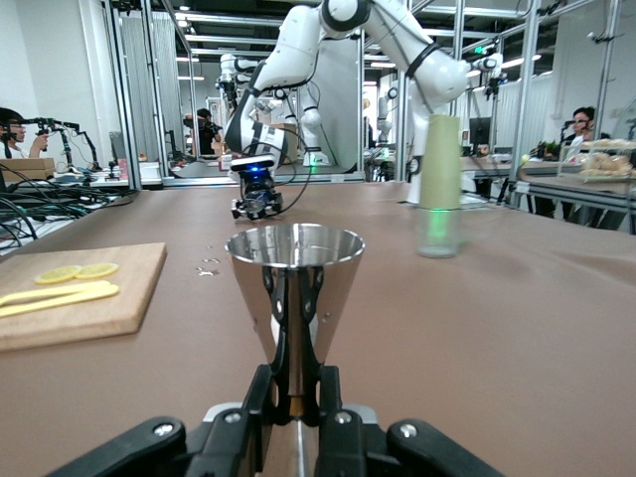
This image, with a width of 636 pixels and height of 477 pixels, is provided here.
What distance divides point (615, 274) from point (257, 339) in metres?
0.525

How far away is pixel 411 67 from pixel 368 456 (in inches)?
42.48

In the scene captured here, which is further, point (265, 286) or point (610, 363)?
point (610, 363)

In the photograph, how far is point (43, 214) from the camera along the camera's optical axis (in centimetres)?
108.0

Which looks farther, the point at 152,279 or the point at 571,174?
the point at 571,174

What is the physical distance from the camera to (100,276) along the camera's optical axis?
1.738ft

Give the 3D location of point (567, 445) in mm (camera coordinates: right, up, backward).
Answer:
(163, -134, -252)

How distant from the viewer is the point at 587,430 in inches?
10.41

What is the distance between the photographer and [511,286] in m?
0.525

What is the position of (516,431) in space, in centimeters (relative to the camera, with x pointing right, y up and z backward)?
(13.5, -13.1, -26.4)

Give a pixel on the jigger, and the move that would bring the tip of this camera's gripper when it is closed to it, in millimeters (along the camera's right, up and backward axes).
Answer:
[295, 288], offset (3, 48, 48)

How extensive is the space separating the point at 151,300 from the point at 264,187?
1.840ft

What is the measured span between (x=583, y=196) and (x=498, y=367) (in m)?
1.527

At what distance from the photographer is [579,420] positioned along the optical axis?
0.900ft

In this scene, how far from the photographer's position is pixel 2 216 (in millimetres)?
968

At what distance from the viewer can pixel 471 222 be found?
0.930 meters

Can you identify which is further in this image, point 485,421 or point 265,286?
point 485,421

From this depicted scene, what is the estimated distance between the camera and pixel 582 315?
436 millimetres
